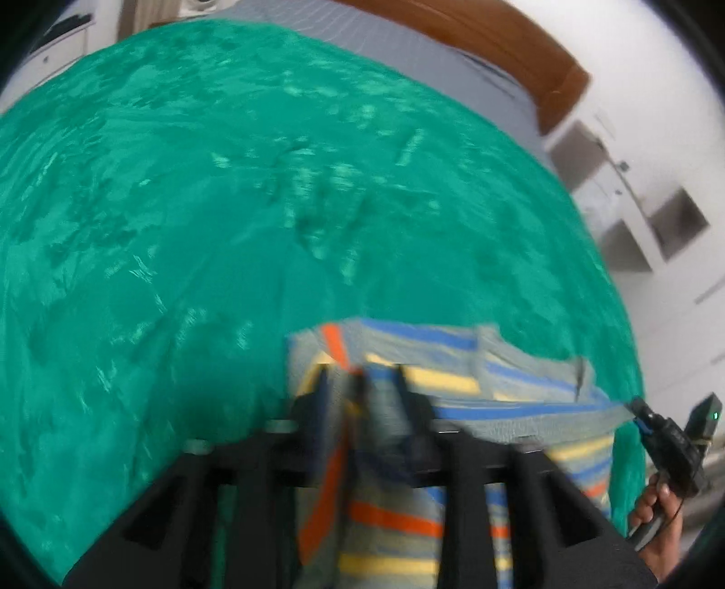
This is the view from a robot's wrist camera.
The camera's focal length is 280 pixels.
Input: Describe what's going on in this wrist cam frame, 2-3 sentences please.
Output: A black gripper in the foreground is over a striped piece of clothing lying on a shiny green cover. At the right, a hand holds another black gripper-like tool that is pulling on the edge of the clothing. White furniture or shelving and a brown wooden panel are visible in the background.
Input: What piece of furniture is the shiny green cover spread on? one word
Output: Bed
Input: Between the green bedspread located at (181,204) and the striped knit garment located at (453,376), how far is it? Answer in a sentence.
Output: The striped knit garment located at (453,376) and the green bedspread located at (181,204) are 204 millimeters apart.
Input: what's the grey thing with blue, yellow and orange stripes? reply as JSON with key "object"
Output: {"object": "garment"}
Input: From where the camera stands, is the striped knit garment located at (453,376) or the point at (417,436) closer? Answer in a sentence.
Output: Of the striped knit garment located at (453,376) and the point at (417,436), the camera is closer to the point at (417,436).
Input: What distance is the green bedspread located at (181,204) from the camera at? Answer in a sentence.
Output: From the viewpoint of this photo, the green bedspread located at (181,204) is 144 millimeters away.
Input: How far into the scene is the point at (458,297), counting from the camera? Answer in a sentence.
Output: The estimated depth of the point at (458,297) from the camera is 201 millimeters.
